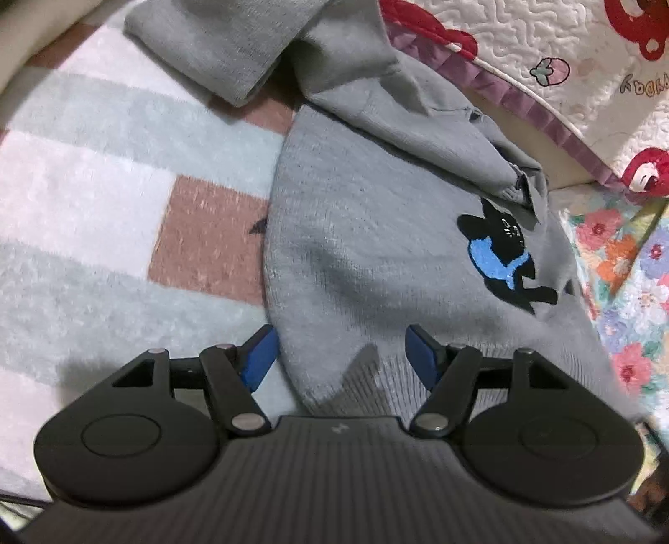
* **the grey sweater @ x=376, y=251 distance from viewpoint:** 21.3cm
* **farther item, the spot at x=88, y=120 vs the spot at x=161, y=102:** the spot at x=161, y=102
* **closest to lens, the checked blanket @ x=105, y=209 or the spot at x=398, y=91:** the checked blanket @ x=105, y=209
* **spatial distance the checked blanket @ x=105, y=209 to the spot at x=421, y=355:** 17.1cm
